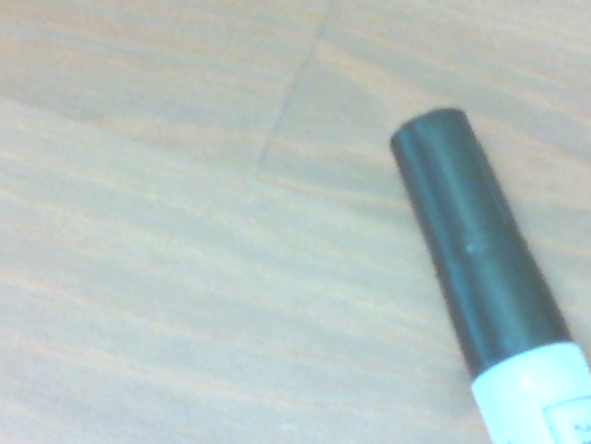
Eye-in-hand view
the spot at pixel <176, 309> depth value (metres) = 0.189
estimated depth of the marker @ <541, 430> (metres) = 0.158
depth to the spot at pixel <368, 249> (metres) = 0.189
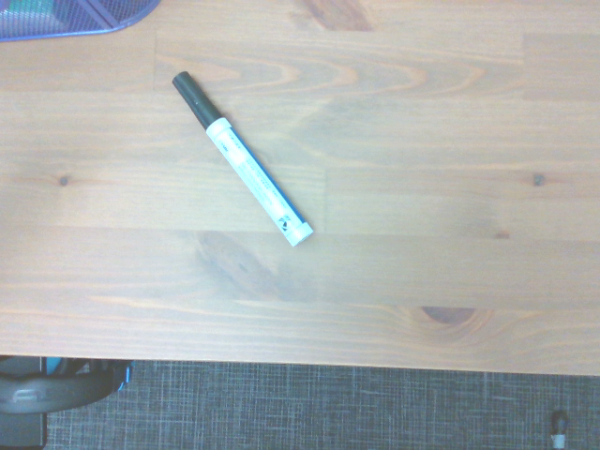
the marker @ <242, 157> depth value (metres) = 0.370
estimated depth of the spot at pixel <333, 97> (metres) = 0.385
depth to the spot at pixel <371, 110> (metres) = 0.384
